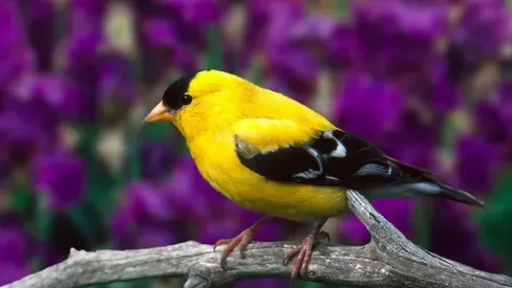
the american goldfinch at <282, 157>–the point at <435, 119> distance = 0.116 metres.
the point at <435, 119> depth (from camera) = 0.570 metres.
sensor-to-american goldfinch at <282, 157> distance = 0.475 metres.
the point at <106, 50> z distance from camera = 0.619 metres.
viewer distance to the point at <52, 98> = 0.594 metres.
